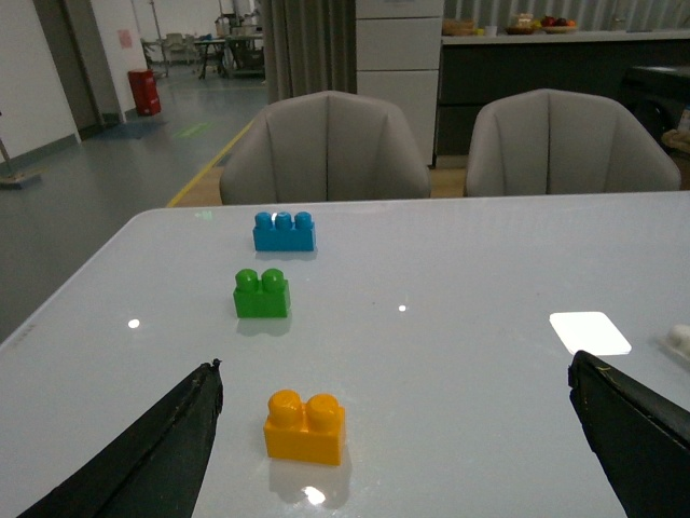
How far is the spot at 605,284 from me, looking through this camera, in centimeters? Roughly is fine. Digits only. 59
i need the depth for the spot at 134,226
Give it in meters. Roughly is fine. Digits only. 0.82
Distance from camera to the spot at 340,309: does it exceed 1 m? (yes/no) No.
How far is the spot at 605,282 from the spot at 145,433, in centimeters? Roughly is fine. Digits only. 66
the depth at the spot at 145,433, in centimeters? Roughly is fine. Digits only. 8
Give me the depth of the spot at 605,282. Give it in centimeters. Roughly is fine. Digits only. 60
